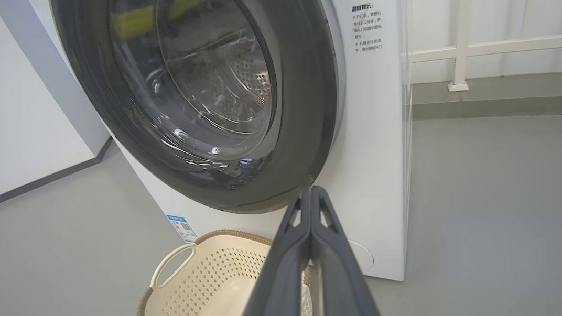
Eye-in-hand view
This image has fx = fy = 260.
Input: Relative to the camera, is the white wall located at x=14, y=120 farther off than the white railing located at x=518, y=43?
Output: Yep.
Input: Determine whether point x=533, y=127 or point x=460, y=254 is closer to the camera.
Output: point x=460, y=254
Input: Which of the two, point x=449, y=138 or point x=357, y=137, is further from the camera?
Output: point x=449, y=138
